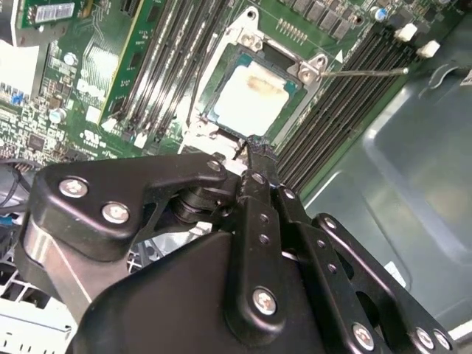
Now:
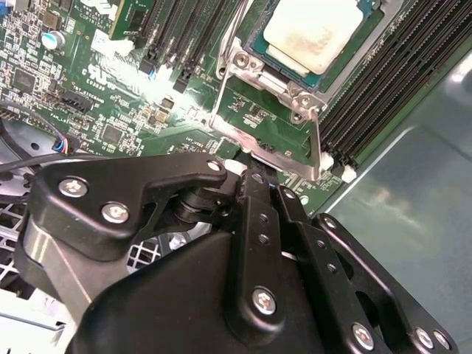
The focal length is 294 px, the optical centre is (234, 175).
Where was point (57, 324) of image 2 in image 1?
[65, 327]
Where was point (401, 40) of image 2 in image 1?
[323, 108]
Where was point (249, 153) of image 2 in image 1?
hidden
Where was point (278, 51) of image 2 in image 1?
[226, 120]
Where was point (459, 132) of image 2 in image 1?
[365, 181]
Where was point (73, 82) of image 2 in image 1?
[73, 142]
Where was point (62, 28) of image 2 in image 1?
[64, 106]
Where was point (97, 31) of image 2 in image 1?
[90, 107]
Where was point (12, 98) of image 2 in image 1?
[27, 154]
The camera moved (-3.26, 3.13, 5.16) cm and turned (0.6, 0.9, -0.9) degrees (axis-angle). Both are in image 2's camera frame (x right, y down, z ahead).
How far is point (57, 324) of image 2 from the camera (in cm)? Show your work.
Match in image 1: (65, 327)
Lens distortion: small
With the camera's turn undone = (65, 327) rotated by (-0.6, -0.9, 0.9) degrees = (55, 330)
Disparity in y = 330 - 324 = 6 px, too small to triangulate
Depth ≈ 17.8 cm
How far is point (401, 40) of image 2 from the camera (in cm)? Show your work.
Match in image 1: (323, 108)
Lens distortion: small
With the camera's turn undone = (323, 108) rotated by (-0.6, -0.9, 0.9) degrees = (319, 113)
Disparity in x = 319 - 401 = -82 px
Pixels from centre = 319 - 234 = 85 px
Depth = (focal length × move right - pixels from centre × move ahead) / disparity = (294 × (-3.26) - 85 × 5.16) / (-82) = (-958.44 - 438.6) / (-82) = -1397.04 / (-82) = 17.0 cm
